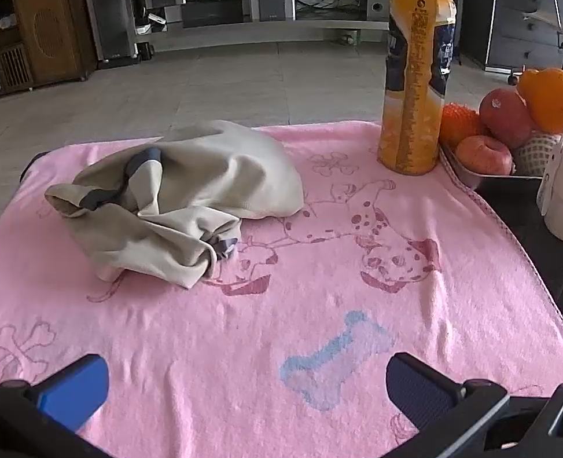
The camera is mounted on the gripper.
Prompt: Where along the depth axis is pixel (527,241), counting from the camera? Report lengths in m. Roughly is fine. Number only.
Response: 0.47

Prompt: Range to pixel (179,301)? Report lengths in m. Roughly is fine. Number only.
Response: 0.41

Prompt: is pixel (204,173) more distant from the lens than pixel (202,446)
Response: yes

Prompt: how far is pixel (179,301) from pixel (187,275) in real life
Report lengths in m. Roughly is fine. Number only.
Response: 0.03

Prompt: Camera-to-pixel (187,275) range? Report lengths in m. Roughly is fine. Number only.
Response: 0.40

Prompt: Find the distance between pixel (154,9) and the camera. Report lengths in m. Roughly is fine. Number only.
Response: 2.10

